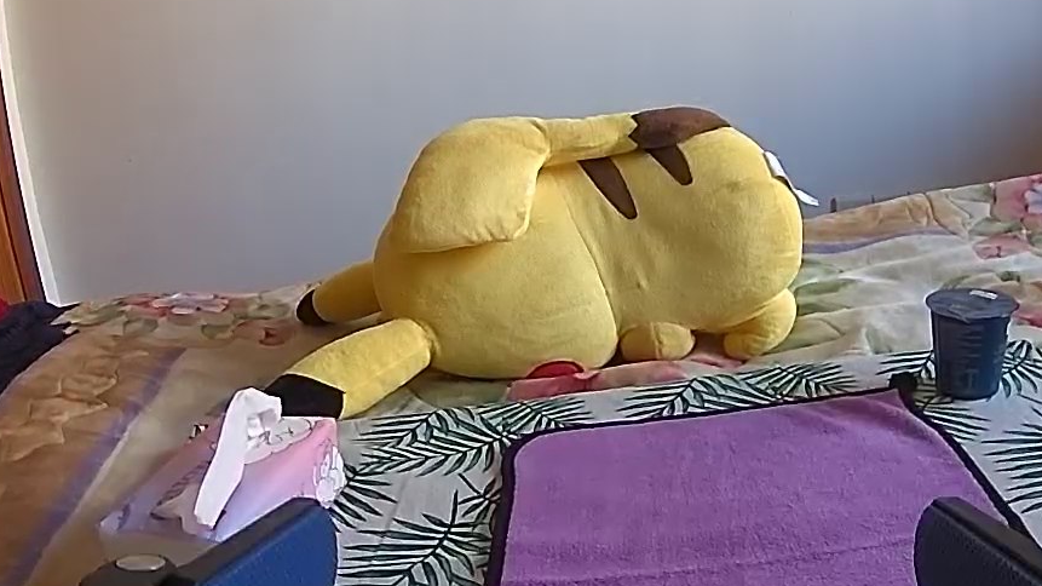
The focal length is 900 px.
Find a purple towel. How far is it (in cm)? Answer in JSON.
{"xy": [747, 527], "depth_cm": 48.0}
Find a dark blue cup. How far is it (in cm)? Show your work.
Location: (969, 319)
Edge pixels: (971, 289), (971, 398)
Size in pixels = 398 - 289 = 109 px
Real size ~ 7.8 cm
Distance = focal length * real size / size in pixels = 900 * 7.8 / 109 = 64.4 cm
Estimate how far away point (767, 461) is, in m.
0.549
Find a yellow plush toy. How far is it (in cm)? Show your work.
Location: (533, 242)
Edge pixels: (509, 118), (544, 363)
Size in pixels = sqrt((544 - 509)**2 + (363 - 118)**2) = 247 px
Real size ~ 21.5 cm
Distance = focal length * real size / size in pixels = 900 * 21.5 / 247 = 78.3 cm
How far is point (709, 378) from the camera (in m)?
0.690
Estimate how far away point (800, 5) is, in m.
1.722
